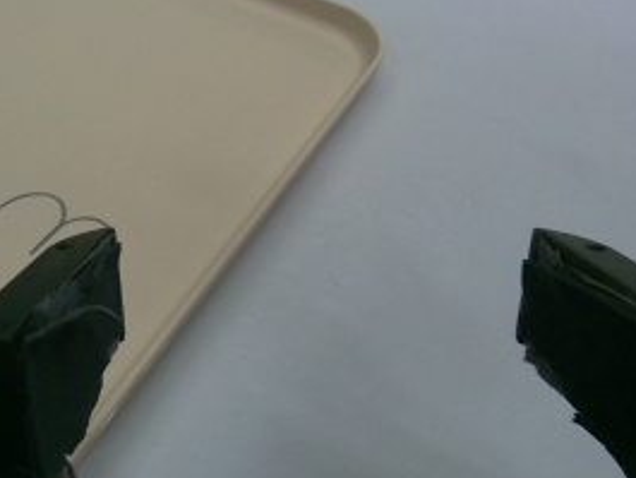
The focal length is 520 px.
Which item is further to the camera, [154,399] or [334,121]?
[334,121]

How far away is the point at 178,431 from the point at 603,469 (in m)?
0.125

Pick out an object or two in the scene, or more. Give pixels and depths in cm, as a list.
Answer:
- tray (296, 157): 21.1 cm

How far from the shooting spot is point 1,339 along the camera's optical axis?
0.062 meters

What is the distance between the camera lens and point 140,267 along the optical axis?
0.175m

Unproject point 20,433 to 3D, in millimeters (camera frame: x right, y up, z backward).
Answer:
(-39, -25, -65)

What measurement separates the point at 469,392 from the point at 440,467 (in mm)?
25

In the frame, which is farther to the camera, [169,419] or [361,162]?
[361,162]

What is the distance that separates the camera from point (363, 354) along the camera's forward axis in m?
0.170

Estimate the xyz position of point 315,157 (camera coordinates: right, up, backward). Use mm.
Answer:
(-1, 34, -216)

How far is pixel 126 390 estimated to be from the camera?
0.148m

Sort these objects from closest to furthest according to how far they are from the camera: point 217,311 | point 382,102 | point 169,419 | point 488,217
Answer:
point 169,419 → point 217,311 → point 488,217 → point 382,102

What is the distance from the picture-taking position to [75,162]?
0.197m

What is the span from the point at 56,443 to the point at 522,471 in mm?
134

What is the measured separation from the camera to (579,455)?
162mm

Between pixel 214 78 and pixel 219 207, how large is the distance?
0.074 metres

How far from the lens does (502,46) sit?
0.898 feet

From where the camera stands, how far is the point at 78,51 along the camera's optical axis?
0.234 metres
